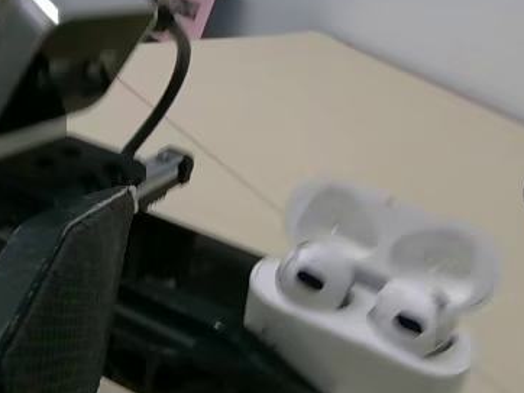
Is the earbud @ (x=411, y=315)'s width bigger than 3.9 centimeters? no
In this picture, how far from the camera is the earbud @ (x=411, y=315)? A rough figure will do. around 11 centimeters
